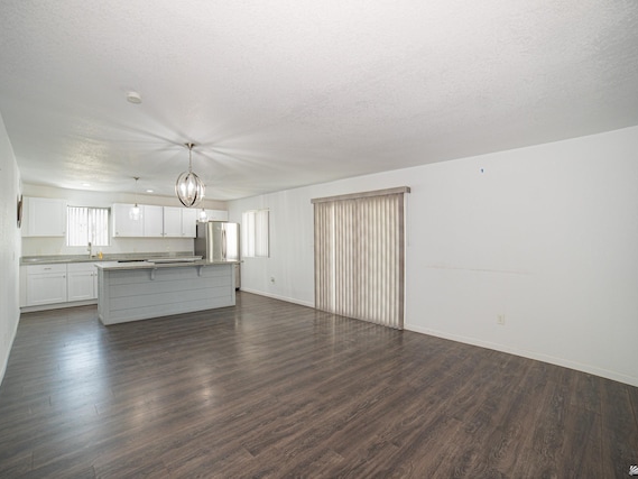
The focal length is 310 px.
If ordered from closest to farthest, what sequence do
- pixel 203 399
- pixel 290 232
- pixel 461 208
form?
pixel 203 399 < pixel 461 208 < pixel 290 232

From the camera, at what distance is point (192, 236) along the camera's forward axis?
8.30 metres

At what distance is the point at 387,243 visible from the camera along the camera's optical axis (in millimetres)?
5074

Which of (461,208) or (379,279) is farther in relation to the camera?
(379,279)

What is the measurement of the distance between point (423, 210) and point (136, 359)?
13.9ft

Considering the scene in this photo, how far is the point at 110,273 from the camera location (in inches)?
197

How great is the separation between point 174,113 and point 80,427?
2584 mm

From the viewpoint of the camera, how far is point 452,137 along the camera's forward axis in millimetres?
3410

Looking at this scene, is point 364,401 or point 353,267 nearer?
point 364,401

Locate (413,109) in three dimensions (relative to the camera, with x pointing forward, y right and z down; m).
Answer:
(2.68, 0.80, -1.11)

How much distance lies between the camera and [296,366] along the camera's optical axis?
3453 mm

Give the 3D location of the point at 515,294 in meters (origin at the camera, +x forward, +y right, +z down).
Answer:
(3.82, 2.37, 0.66)

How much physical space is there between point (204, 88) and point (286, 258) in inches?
200

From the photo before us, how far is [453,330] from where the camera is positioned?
4358mm

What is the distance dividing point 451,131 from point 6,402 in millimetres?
4778

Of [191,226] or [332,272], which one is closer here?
[332,272]

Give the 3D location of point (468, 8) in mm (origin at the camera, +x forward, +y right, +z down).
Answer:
(1511, 715, -1108)

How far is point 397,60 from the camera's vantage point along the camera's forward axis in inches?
76.5

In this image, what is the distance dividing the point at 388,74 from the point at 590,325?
335 cm

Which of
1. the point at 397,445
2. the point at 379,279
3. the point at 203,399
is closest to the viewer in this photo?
the point at 397,445

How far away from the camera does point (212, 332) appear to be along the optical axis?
4.66m

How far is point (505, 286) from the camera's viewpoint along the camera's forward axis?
12.8 ft

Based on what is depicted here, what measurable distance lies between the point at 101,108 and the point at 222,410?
2.71 meters
